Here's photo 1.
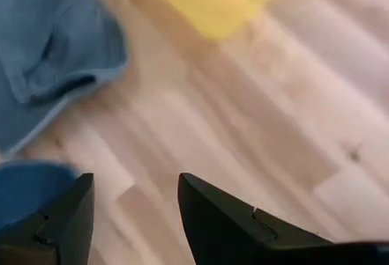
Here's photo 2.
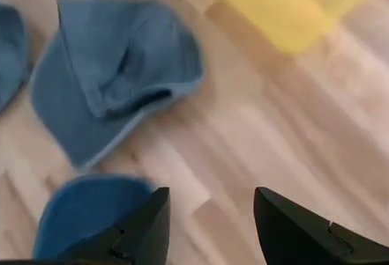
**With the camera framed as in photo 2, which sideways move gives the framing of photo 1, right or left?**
right

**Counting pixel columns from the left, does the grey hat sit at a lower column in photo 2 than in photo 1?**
no

